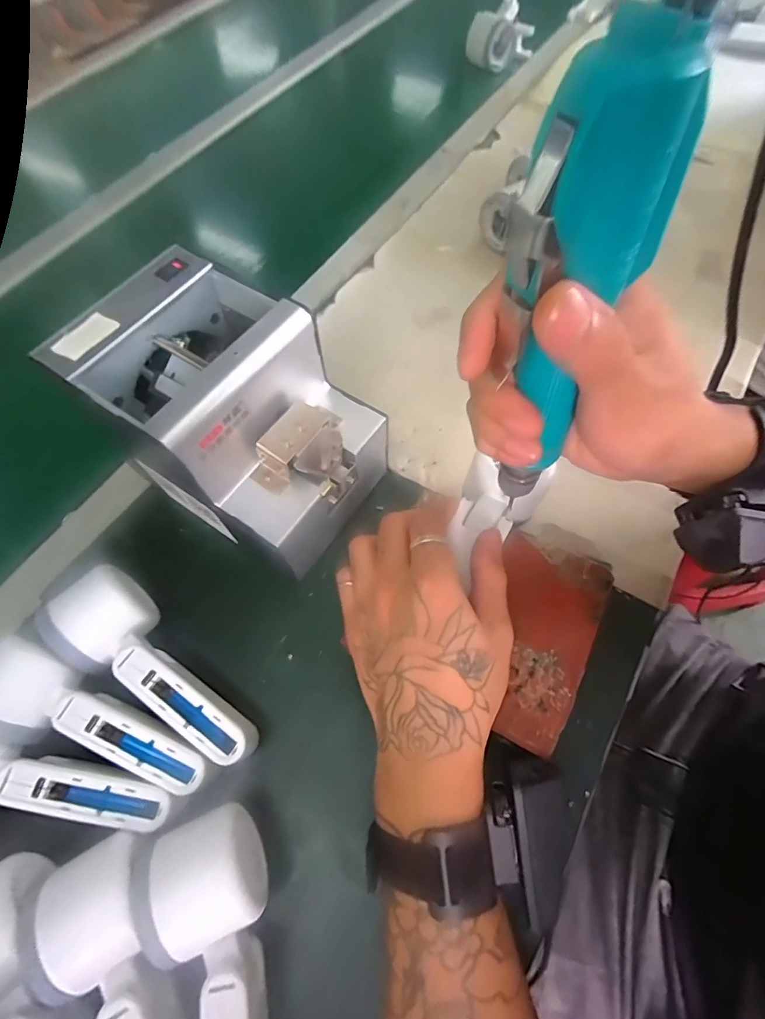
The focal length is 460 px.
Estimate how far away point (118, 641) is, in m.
0.273
